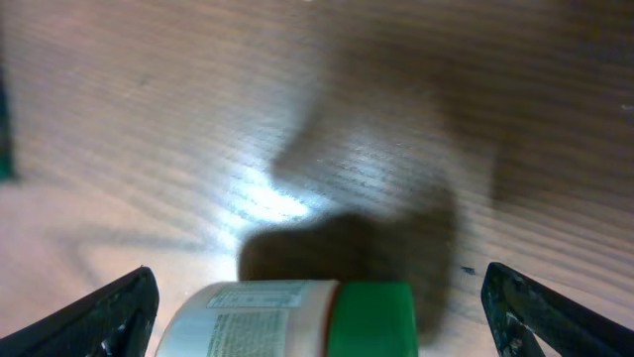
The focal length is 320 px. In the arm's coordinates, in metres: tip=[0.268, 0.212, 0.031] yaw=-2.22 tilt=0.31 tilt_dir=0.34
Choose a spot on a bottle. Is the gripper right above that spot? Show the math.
Bottle: pixel (284, 317)
Going straight down, the gripper lands at: (340, 235)
Gap right in the picture ≈ -0.010 m
Gap up in the picture ≈ -0.010 m
Picture right, in the arm's axes = (cos(yaw), sin(yaw)) = (cos(-2.22), sin(-2.22)) = (-0.605, -0.797)
Picture up, in the arm's axes = (-sin(yaw), cos(yaw)) = (0.797, -0.605)
Move = gap right × picture right + gap up × picture up = -0.010 × (-0.605, -0.797) + (-0.010) × (0.797, -0.605) = (-0.002, 0.014) m
New position = tip + move = (0.268, 0.212) + (-0.002, 0.014) = (0.266, 0.226) m
Length of the move = √((-0.002)² + 0.014²) = 0.014 m
Lined up (within 0.02 m)? 0.014 < 0.02, so yes
